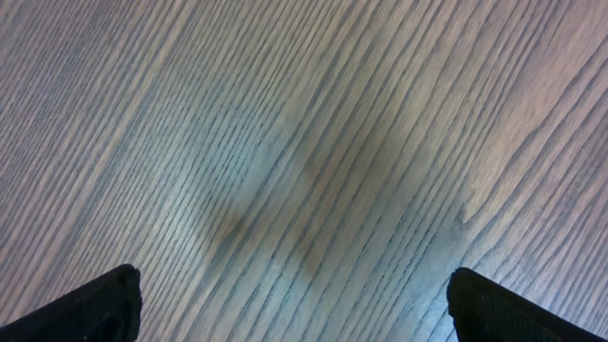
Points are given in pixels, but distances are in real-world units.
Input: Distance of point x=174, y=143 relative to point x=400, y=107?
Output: 140 millimetres
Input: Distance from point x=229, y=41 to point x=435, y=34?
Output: 126 millimetres
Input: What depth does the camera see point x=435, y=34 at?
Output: 188 millimetres
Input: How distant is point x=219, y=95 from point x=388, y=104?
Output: 103 millimetres
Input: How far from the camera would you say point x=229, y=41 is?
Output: 187 millimetres
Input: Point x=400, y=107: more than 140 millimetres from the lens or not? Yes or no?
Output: Yes
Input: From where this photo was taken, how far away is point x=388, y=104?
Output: 188 millimetres
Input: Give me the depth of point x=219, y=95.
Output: 187 millimetres
